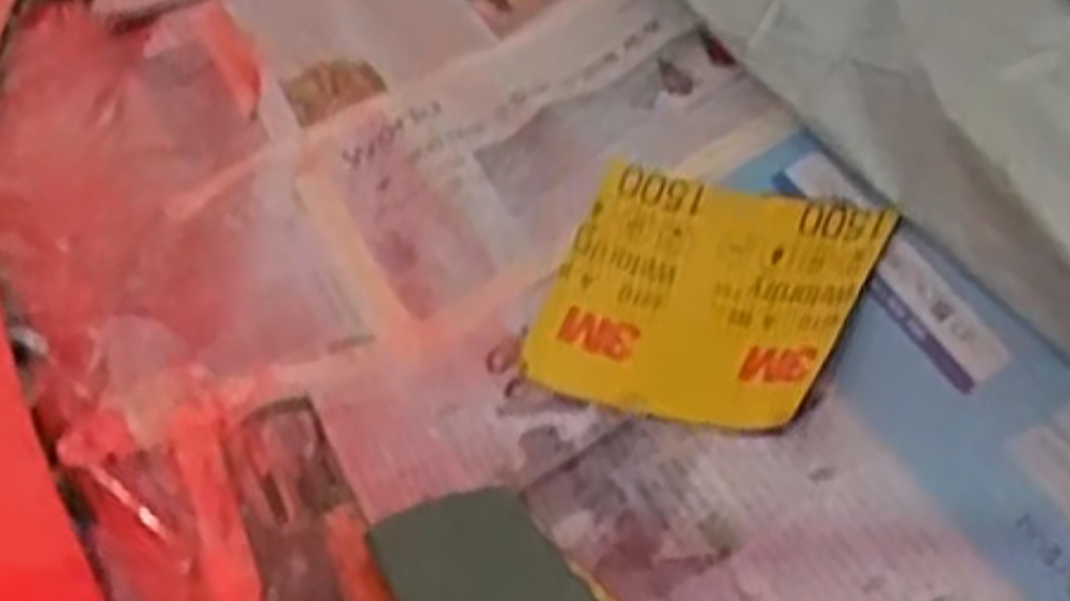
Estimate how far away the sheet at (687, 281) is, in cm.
68.5
